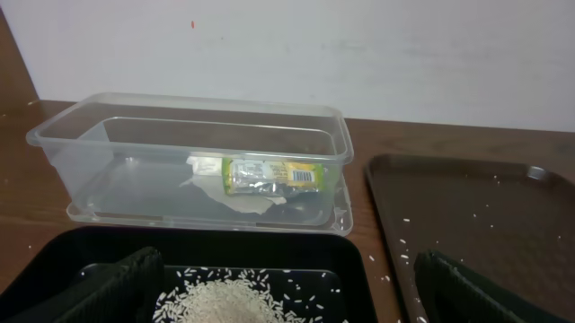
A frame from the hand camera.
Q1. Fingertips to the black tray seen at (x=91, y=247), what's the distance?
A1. About 10.0 inches.

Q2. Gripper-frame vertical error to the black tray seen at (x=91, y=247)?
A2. Down: 4.5 inches.

